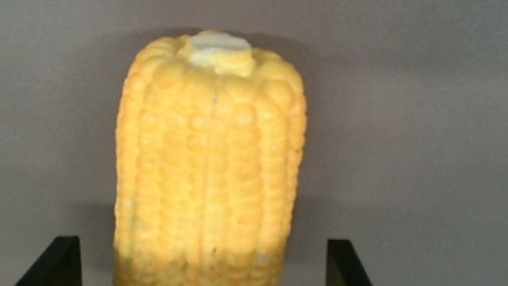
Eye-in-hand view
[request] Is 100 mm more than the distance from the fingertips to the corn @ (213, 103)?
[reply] yes
